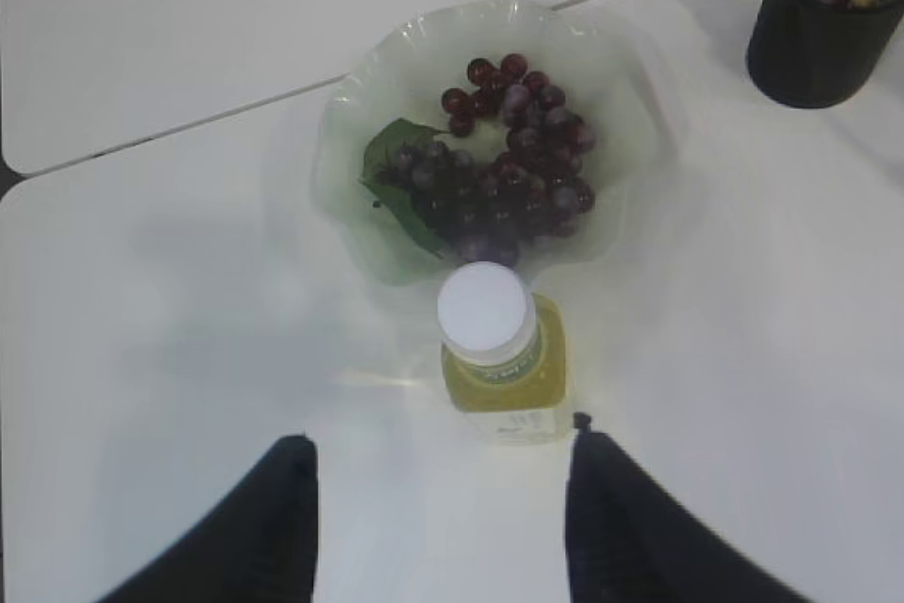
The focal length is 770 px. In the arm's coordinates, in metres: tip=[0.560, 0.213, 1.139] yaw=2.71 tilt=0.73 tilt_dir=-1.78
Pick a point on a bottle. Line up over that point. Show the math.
Bottle: at (504, 334)
Spot straight below the gripper: (552, 548)
Error right in the picture ≈ -0.006 m
Error up in the picture ≈ 0.075 m
Picture right, in the arm's axes = (cos(yaw), sin(yaw)) = (cos(2.71), sin(2.71)) = (-0.908, 0.418)
Picture up, in the arm's axes = (-sin(yaw), cos(yaw)) = (-0.418, -0.908)
Move = error right × picture right + error up × picture up = -0.006 × (-0.908, 0.418) + 0.075 × (-0.418, -0.908) = (-0.026, -0.071) m
Target = tip + move = (0.560, 0.213) + (-0.026, -0.071) = (0.534, 0.142) m
Length of the move = √((-0.026)² + (-0.071)²) = 0.076 m
Already lined up (within 0.02 m)? 0.076 ≥ 0.02, so no
